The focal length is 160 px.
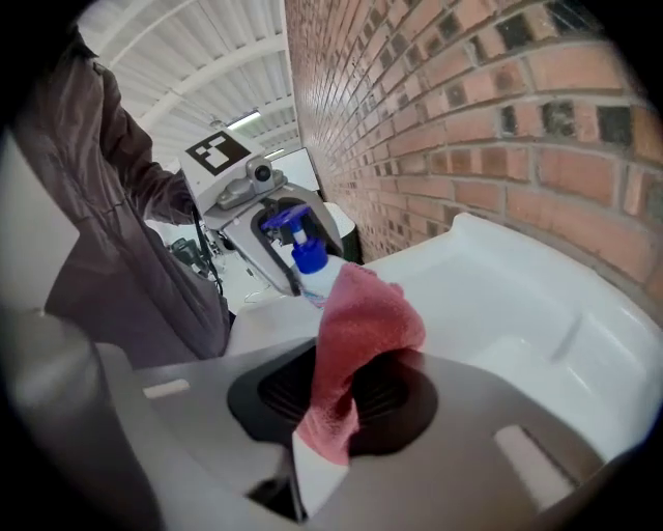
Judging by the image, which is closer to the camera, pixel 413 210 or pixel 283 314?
pixel 283 314

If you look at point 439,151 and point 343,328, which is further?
point 439,151

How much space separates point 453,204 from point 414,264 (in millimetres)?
187

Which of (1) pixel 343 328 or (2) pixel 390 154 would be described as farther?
(2) pixel 390 154

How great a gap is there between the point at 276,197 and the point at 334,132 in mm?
1088

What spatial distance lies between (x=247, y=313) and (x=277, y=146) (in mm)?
5188

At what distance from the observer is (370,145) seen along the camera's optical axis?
546 millimetres

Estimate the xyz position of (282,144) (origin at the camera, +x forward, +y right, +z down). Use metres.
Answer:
(3.846, -1.489, -3.424)

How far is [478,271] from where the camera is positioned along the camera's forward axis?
197 millimetres

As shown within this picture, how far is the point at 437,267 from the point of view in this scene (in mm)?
244

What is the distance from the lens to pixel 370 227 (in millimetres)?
1010

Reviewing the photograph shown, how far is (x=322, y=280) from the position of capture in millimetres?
131

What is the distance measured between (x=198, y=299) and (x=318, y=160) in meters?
2.372

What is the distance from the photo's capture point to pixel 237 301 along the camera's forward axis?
7.053ft

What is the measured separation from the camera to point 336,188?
1617 mm

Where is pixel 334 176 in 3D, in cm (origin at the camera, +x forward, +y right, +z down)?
(147.8, 0.8, -86.3)

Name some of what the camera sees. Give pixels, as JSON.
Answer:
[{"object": "bunched pink cloth", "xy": [358, 322]}]

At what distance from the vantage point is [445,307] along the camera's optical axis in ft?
0.605
